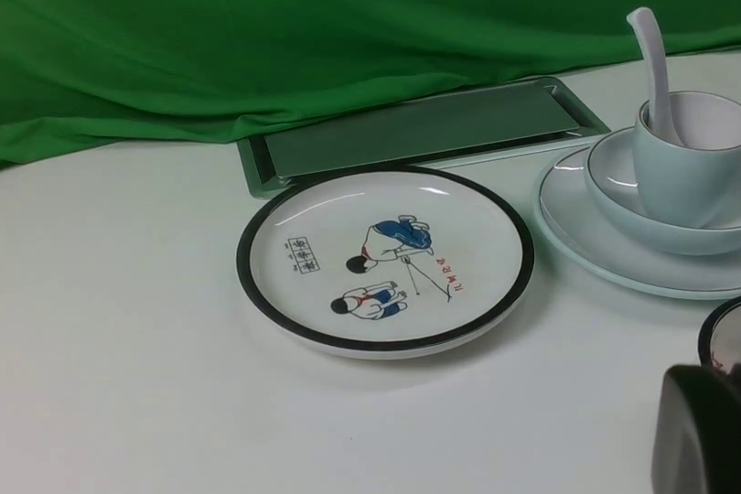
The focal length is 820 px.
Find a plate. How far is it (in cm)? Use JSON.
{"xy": [387, 259], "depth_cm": 54.9}
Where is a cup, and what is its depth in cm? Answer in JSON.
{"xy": [688, 175], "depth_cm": 51.8}
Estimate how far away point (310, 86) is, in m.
0.71
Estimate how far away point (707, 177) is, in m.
0.52
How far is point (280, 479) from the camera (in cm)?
41.8
